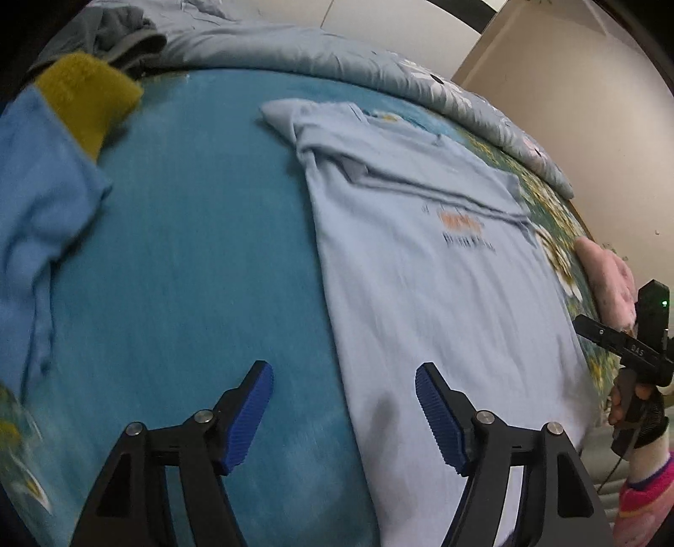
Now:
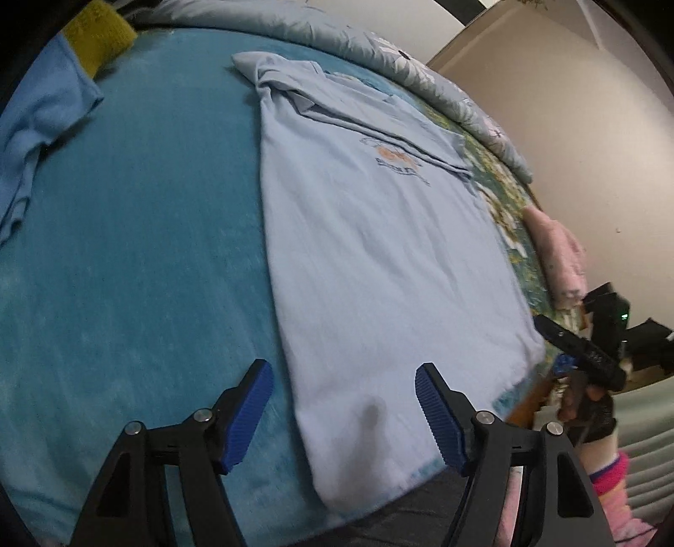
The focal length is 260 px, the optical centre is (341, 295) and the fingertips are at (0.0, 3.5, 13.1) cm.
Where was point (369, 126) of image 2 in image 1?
[427, 187]
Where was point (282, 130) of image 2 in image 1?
[337, 213]
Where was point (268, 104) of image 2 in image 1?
[314, 176]
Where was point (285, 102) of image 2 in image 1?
[334, 171]
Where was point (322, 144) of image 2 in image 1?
[383, 223]
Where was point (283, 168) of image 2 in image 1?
[346, 275]
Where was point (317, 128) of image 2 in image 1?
[375, 201]
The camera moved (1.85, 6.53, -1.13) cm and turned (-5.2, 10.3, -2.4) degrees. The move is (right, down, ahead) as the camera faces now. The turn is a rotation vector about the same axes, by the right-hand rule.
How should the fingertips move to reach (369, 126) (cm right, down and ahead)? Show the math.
Match in image 1: (427, 187)
Lens distortion: too large to triangulate
Depth by eye ≈ 25.6 cm
Right of the camera ≈ 3.2 cm
Down from the camera ≈ -19.7 cm
From the fingertips = (right, down, depth) − fingertips = (3.2, -19.7, 25.6) − (0.0, 3.5, 13.1) = (3.2, -23.2, 12.5) cm
Between the fingers? no
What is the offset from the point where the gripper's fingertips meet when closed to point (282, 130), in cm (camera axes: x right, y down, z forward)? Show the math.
Match in image 1: (337, 213)
Lens distortion: too large to triangulate
Depth by eye ≈ 18.5 cm
Right of the camera ≈ -5.0 cm
Down from the camera ≈ -14.1 cm
From the fingertips = (right, down, depth) − fingertips = (-5.0, -14.1, 18.5) − (0.0, 3.5, 13.1) = (-5.0, -17.6, 5.4) cm
Between the fingers? no
